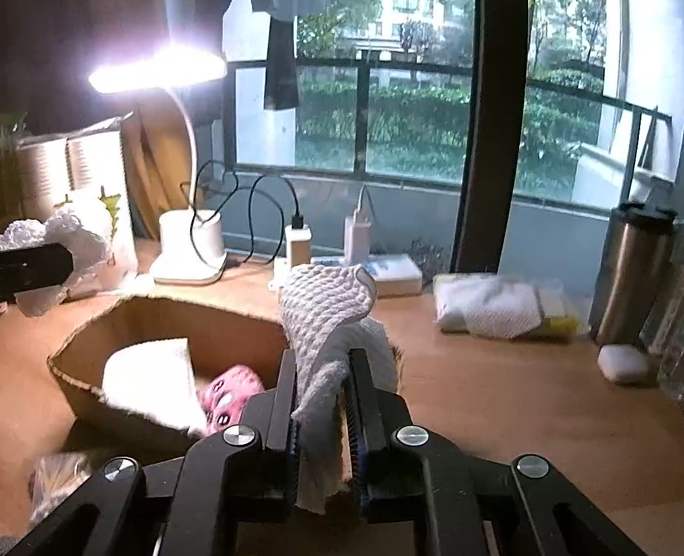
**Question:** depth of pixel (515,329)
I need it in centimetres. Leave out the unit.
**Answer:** 41.0

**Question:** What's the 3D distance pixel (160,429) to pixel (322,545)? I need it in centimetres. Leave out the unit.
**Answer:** 12.8

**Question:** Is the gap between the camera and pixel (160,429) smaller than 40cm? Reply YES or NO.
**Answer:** YES

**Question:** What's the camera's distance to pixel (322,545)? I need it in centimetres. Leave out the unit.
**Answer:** 21.1

